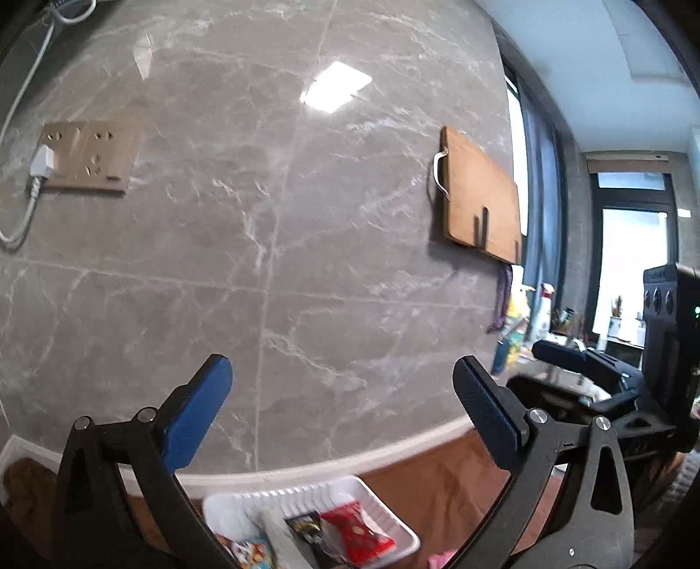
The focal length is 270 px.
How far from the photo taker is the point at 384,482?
0.451 meters

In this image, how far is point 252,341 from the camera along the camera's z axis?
380 mm

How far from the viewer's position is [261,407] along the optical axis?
39.8 centimetres

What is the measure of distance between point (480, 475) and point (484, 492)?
0.061 meters

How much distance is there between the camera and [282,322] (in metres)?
0.402

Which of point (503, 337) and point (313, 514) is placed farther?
point (503, 337)

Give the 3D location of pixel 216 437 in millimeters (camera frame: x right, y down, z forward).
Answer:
(-210, 254, 360)

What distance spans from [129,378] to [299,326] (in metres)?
0.286

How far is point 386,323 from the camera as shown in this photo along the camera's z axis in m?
0.500

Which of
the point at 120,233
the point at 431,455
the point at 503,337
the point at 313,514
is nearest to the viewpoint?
the point at 120,233

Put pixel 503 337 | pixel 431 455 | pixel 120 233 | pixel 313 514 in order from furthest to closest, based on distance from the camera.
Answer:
pixel 503 337
pixel 431 455
pixel 313 514
pixel 120 233

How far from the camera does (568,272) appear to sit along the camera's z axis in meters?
1.511

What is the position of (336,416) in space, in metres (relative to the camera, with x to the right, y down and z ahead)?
(-0.014, 0.249, 0.465)

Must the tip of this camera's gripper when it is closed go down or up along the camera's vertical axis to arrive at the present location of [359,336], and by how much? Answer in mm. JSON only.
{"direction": "down", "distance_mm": 58}

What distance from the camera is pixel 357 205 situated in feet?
1.454

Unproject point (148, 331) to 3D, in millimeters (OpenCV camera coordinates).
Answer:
(-266, 65, 296)

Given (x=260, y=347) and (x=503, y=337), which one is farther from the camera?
(x=503, y=337)

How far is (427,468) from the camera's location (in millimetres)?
501

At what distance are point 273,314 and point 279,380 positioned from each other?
110 mm

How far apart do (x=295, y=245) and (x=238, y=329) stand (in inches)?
5.90

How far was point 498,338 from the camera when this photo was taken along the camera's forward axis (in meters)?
0.771

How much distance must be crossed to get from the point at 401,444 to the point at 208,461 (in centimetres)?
44.1

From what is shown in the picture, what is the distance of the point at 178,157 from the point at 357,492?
638mm

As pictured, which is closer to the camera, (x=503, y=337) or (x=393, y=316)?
(x=393, y=316)

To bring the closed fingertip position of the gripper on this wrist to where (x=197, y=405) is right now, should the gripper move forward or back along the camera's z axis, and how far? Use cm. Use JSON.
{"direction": "back", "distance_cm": 6.0}

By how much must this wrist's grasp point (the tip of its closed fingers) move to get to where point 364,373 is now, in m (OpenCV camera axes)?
(0.039, 0.132, 0.357)

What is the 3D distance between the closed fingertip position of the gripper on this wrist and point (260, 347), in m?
0.292
